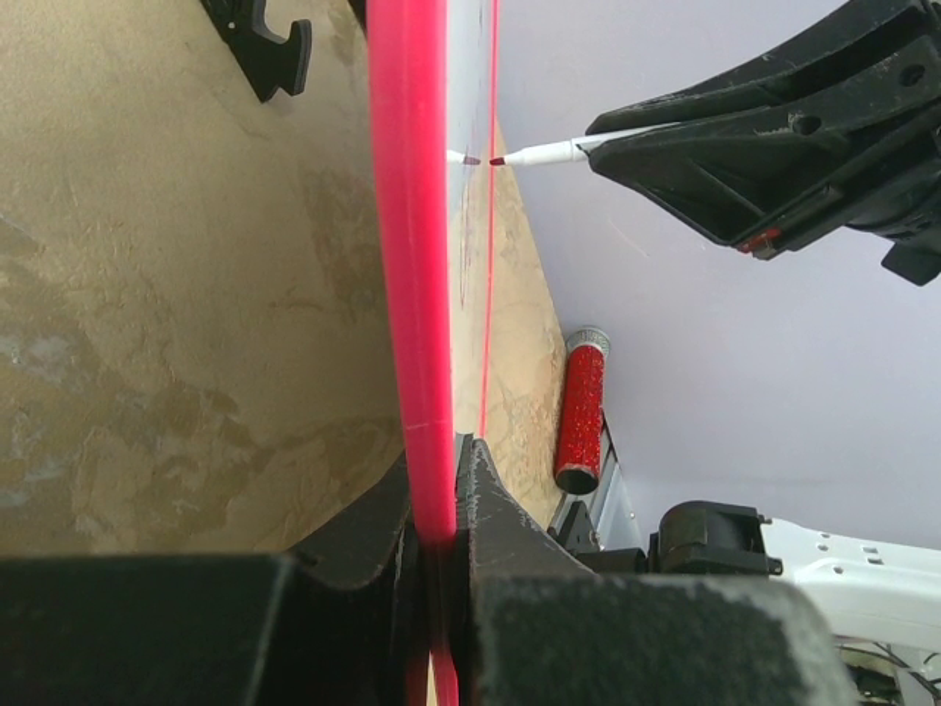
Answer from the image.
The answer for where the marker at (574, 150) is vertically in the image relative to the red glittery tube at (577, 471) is up.
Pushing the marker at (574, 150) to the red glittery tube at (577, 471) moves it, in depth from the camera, farther
